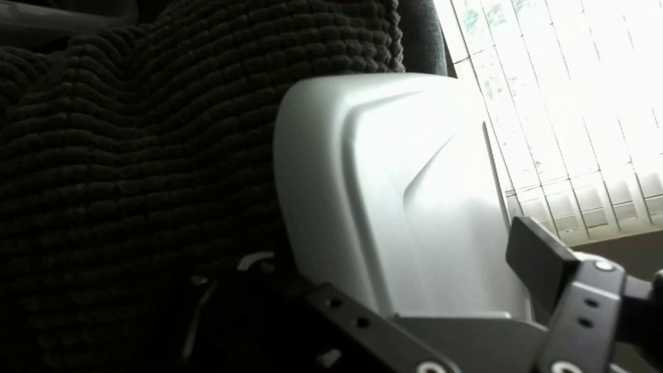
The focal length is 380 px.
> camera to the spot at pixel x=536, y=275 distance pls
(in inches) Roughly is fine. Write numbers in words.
five inches
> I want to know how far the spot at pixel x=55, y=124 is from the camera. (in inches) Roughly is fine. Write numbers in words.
eight inches
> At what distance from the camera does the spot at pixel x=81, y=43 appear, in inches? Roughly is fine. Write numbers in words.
nine inches
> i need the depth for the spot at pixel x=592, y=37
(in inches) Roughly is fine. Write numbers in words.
twenty-three inches
